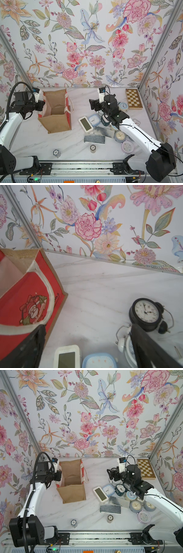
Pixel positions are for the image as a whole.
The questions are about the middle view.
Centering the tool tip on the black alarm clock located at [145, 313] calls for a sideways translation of 17.4 cm to the right.
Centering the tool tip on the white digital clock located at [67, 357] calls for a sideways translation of 5.5 cm to the left.
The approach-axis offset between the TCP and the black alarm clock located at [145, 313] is 16.6 cm.
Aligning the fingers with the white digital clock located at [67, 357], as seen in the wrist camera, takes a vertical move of 22.3 cm down.
